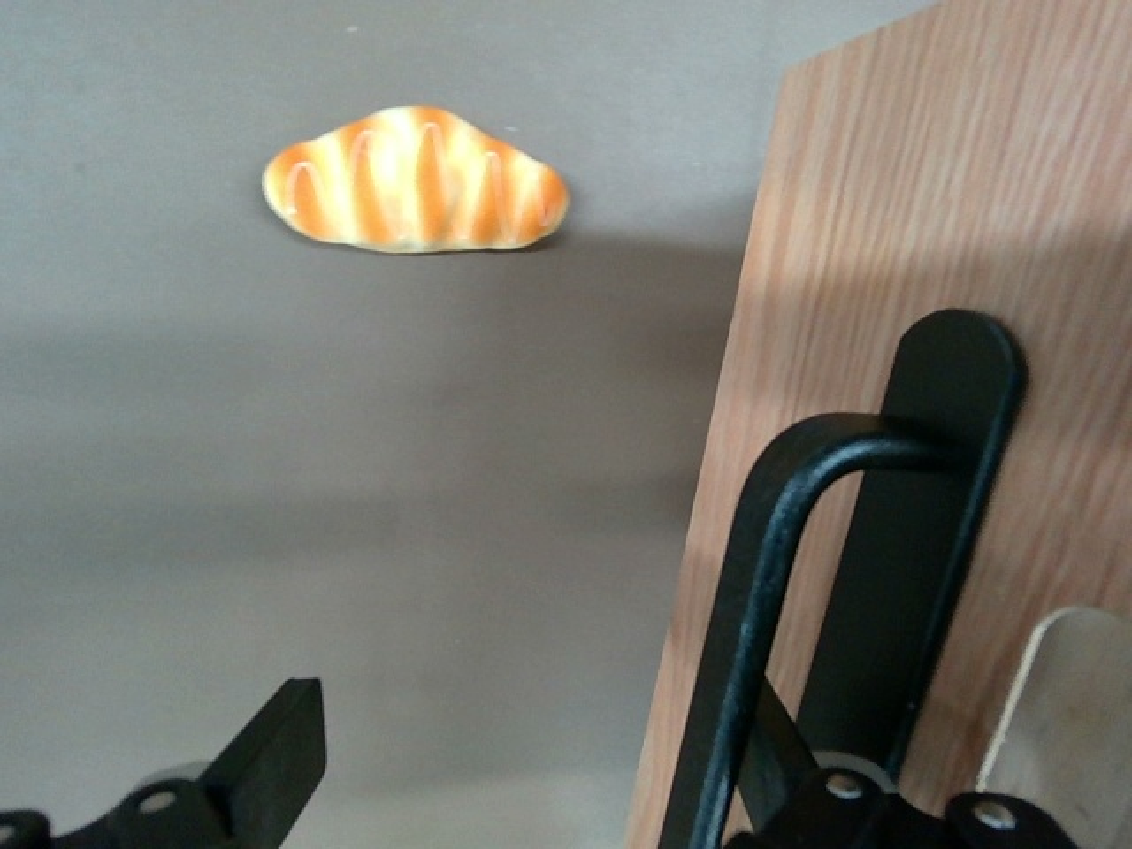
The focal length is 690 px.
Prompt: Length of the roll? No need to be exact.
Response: 5 inches.

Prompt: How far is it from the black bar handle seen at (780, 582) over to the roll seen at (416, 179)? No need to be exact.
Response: 10 inches.

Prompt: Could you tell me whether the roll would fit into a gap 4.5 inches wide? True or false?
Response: True.

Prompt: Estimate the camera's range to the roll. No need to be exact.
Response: 12 inches.

